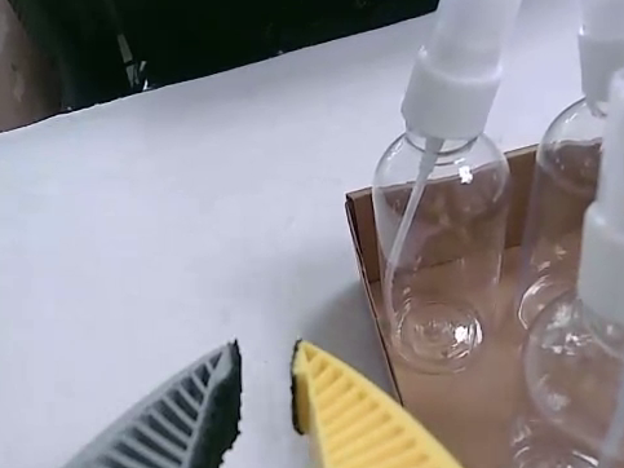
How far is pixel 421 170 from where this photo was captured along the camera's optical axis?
153mm

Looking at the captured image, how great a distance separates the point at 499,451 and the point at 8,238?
0.280 metres

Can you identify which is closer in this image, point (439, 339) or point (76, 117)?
point (439, 339)

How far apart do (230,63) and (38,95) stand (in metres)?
0.733

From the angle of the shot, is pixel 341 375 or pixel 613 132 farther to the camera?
pixel 341 375

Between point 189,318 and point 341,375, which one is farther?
point 189,318

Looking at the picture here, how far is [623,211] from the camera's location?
0.306 ft

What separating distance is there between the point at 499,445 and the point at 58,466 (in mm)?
169

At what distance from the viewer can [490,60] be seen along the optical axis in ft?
0.447

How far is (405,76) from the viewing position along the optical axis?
36.9 cm

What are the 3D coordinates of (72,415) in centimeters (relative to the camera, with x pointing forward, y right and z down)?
(24.1, -10.1, 7.7)

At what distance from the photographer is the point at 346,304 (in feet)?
0.842

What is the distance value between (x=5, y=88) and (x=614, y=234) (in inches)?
43.65

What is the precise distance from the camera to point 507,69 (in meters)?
0.354

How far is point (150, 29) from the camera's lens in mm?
551

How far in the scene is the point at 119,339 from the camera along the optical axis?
26.5cm

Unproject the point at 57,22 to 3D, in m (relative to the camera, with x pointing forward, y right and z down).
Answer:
(1.337, -0.582, -0.483)

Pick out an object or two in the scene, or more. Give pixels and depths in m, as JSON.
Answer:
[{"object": "capped bottles", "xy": [443, 193], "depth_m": 0.159}]
